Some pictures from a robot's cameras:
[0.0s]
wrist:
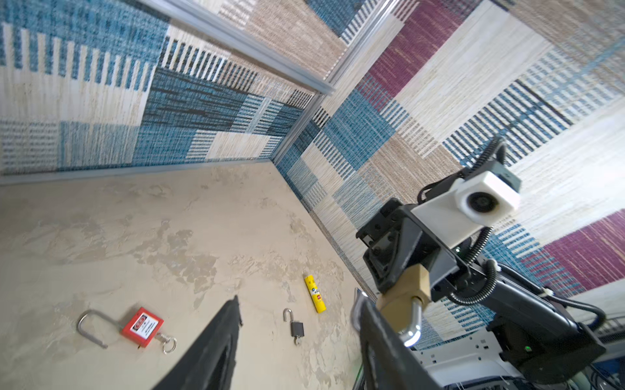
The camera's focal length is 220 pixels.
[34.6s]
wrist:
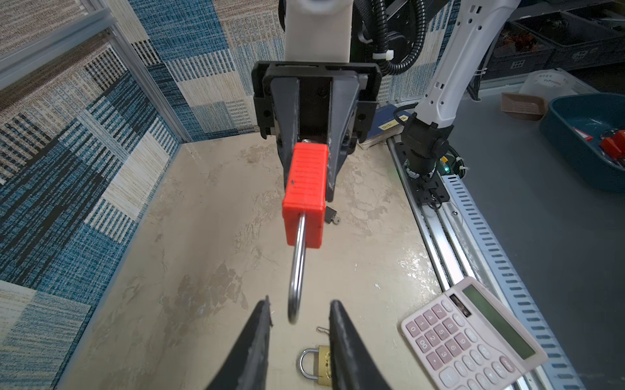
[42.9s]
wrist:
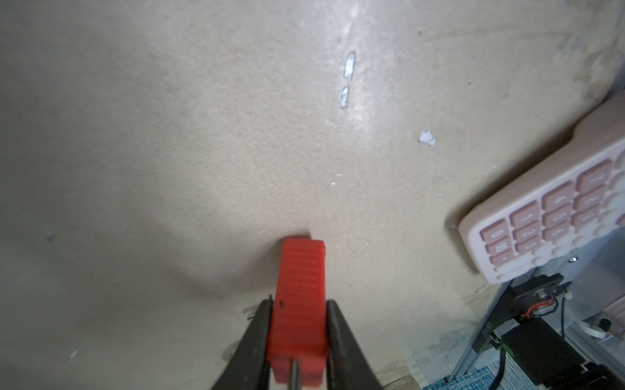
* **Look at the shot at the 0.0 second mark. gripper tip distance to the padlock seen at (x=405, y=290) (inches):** 3.7
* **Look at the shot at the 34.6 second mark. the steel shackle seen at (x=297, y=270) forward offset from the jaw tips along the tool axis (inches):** 0.4
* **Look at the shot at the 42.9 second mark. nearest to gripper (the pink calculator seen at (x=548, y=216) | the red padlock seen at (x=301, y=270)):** red padlock
